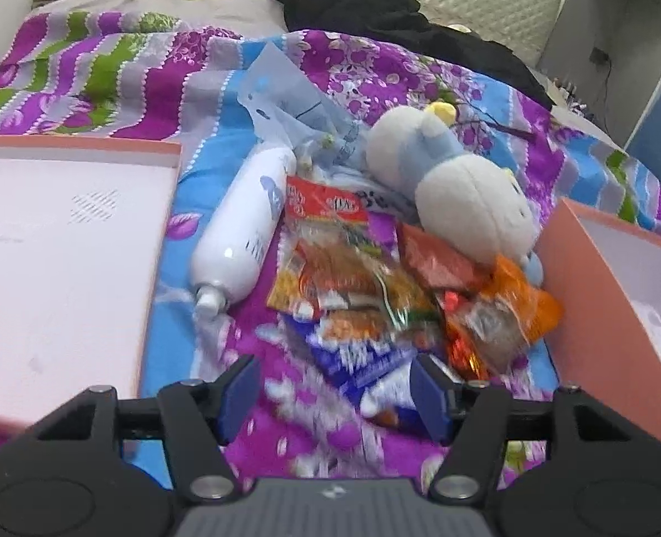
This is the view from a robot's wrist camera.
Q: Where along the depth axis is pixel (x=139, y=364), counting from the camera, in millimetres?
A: 245 millimetres
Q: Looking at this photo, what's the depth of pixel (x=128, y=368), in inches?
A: 10.6 inches
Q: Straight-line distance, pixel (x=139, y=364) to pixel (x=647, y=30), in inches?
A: 92.4 inches
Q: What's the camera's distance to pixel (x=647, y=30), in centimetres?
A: 133.2 centimetres
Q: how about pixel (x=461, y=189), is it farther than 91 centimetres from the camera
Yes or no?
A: no
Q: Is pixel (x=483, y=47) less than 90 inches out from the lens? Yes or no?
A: yes
